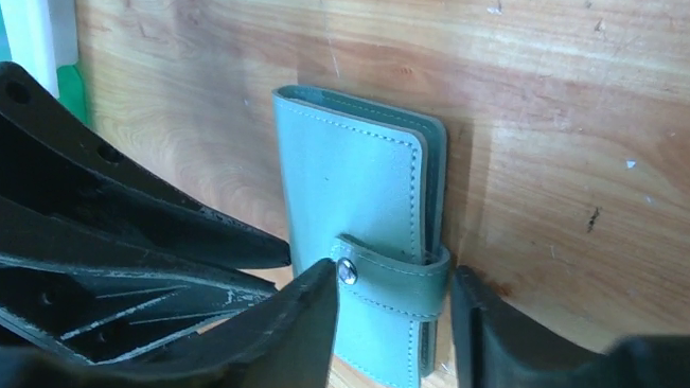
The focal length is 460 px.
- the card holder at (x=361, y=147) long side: 104 mm
